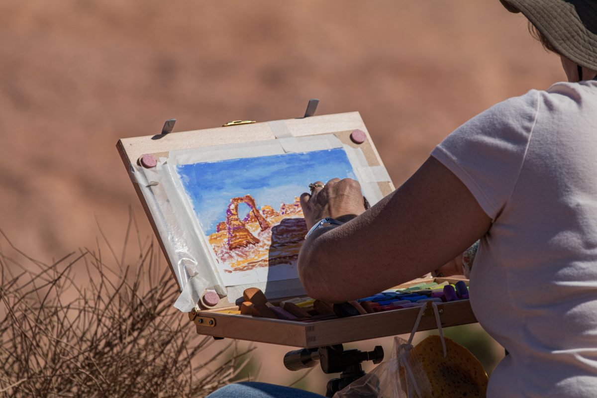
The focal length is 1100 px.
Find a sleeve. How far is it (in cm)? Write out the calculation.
Pixel: (492, 149)
Edge pixels: (470, 191), (531, 90)
Size in pixels = sqrt((531 - 470)^2 + (191 - 90)^2) = 118 px
Actual size: about 13.4 cm
Depth = focal length * actual size / size in pixels = 1100 * 13.4 / 118 = 124.9 cm
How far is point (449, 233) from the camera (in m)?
1.27
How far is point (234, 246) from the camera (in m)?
1.80
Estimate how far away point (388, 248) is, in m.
1.30
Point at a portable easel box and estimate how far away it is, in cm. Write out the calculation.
Pixel: (242, 243)
Edge pixels: (123, 139), (460, 324)
Size in pixels = sqrt((460 - 123)^2 + (324 - 139)^2) = 384 px
Actual size: about 64.2 cm
Depth = focal length * actual size / size in pixels = 1100 * 64.2 / 384 = 183.9 cm
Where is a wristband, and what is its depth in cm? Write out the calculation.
Pixel: (323, 224)
Edge pixels: (304, 236), (341, 221)
Size in pixels = sqrt((341 - 304)^2 + (236 - 221)^2) = 40 px
Actual size: about 5.2 cm
Depth = focal length * actual size / size in pixels = 1100 * 5.2 / 40 = 143.0 cm
